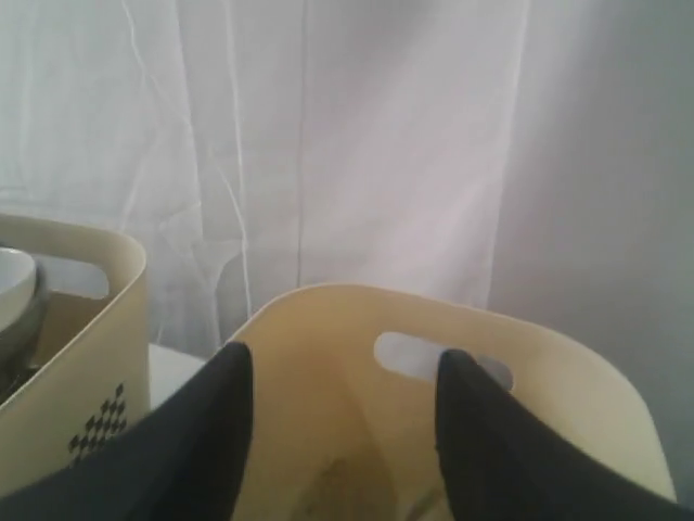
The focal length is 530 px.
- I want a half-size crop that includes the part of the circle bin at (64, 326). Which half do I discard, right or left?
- Right
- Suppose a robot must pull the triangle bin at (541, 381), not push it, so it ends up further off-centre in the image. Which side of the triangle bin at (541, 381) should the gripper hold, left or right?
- Right
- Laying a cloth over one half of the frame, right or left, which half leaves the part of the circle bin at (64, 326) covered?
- Left
